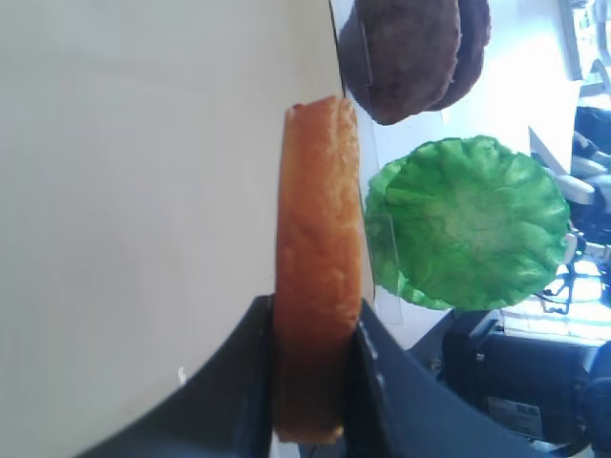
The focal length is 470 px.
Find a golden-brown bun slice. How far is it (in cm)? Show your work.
Position in the image: (317, 304)
Endpoints: (276, 269), (360, 270)
Span in pixels = √((360 − 276)² + (270 − 269)²) = 84 px
Real span ≈ 1.7 cm
Distance from the camera = focal length × real span / span in pixels = 470 × 1.7 / 84 = 9.5 cm
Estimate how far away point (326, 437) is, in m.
0.10
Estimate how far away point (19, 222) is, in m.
0.17
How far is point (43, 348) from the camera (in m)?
0.18
